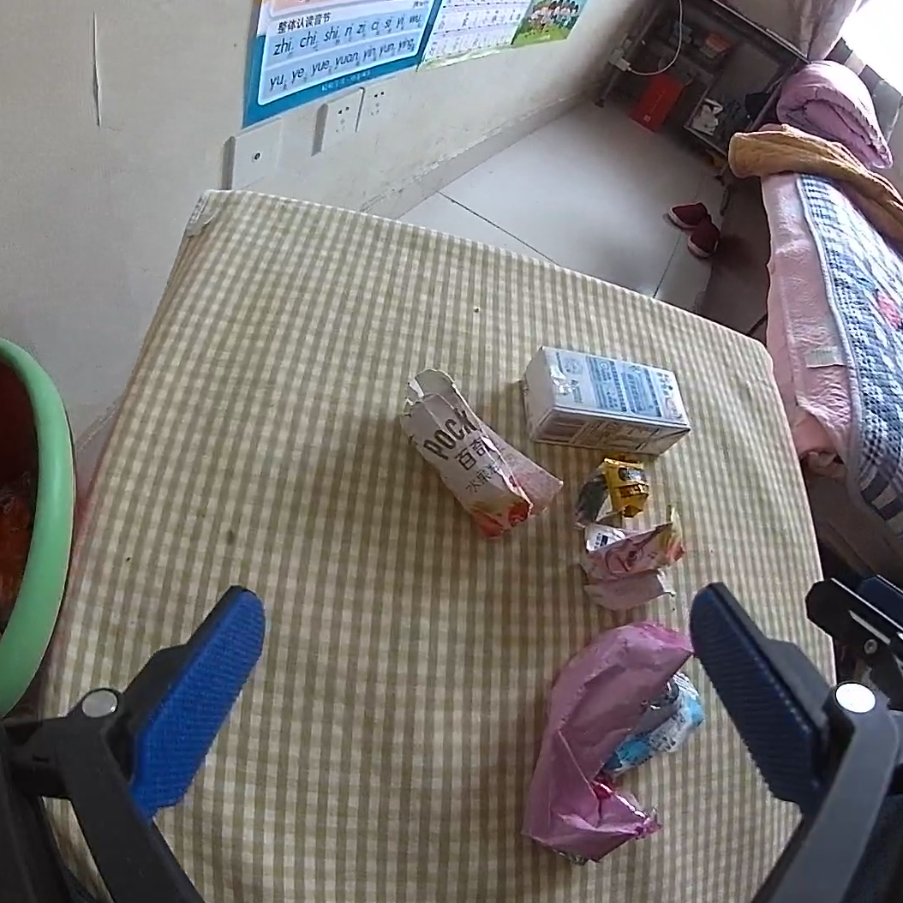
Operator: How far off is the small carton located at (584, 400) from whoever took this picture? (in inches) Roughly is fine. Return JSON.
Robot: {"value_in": 13}
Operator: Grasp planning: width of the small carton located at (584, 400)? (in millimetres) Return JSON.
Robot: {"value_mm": 62}
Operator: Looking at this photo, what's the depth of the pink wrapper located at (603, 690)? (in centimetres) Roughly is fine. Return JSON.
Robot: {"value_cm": 24}
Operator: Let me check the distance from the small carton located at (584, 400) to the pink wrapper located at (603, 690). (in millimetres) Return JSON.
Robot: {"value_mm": 174}
